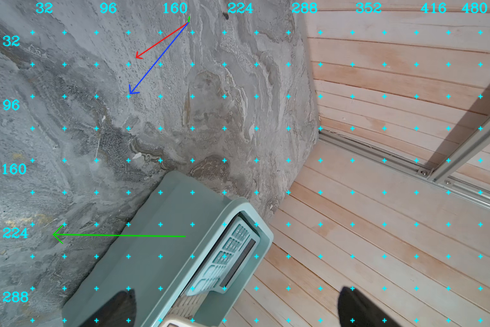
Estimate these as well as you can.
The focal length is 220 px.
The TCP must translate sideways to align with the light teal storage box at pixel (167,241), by 8.5 cm left.
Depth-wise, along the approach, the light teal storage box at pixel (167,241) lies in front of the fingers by 13.9 cm.
